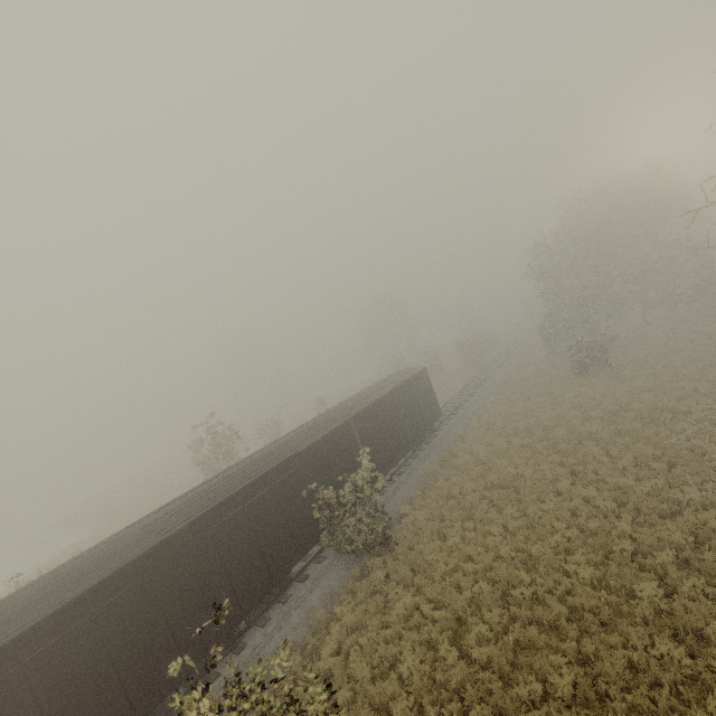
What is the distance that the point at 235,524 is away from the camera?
11.9 m

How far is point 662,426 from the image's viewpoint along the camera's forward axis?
16609 mm

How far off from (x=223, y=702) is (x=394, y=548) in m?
7.52

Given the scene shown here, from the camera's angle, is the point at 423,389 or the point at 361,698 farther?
the point at 423,389

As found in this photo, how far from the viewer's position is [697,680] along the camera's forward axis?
7449mm

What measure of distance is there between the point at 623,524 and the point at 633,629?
3.48 m

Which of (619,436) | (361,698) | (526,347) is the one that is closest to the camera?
(361,698)

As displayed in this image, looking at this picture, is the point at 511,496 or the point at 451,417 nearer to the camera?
the point at 511,496

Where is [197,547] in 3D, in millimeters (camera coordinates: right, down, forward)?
(-4842, 5719, 10797)

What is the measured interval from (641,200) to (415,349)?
34.3 metres

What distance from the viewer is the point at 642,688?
23.9ft

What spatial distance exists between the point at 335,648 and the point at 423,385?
15.6 meters

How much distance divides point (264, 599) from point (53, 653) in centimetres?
597

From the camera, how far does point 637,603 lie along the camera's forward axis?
947 cm

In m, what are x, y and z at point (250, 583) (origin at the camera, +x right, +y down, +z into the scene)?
(-3.56, 7.42, 11.79)

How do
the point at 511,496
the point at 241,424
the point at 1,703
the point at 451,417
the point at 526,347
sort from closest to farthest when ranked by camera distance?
the point at 1,703 → the point at 511,496 → the point at 451,417 → the point at 526,347 → the point at 241,424

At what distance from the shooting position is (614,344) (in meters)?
33.3

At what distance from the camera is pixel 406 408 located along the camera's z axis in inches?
855

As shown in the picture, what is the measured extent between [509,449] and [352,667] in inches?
546

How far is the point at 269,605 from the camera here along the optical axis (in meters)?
12.7

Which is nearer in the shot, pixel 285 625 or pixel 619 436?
pixel 285 625
